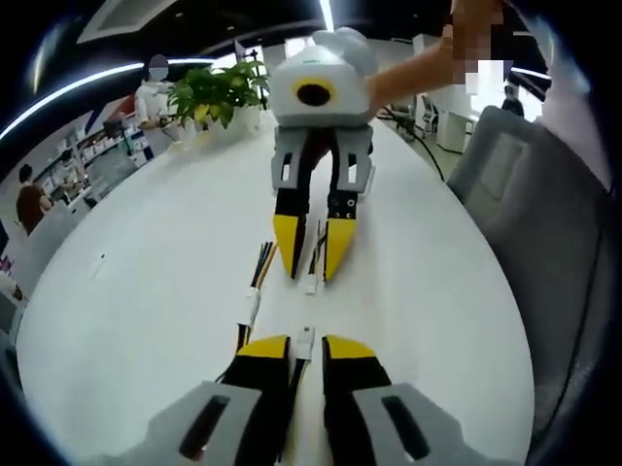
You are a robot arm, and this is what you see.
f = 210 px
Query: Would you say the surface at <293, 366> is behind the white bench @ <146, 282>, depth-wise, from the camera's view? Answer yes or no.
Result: no
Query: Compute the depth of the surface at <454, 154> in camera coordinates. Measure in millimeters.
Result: around 2658 mm
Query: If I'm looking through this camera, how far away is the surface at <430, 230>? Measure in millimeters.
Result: around 204 mm
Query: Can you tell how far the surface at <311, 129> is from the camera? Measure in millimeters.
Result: around 161 mm
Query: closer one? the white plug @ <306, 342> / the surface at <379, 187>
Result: the white plug @ <306, 342>
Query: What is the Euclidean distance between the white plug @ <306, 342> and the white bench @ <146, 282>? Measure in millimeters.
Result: around 202 mm
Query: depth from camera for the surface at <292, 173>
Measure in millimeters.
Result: around 164 mm
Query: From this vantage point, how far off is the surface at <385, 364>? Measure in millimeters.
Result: around 111 mm
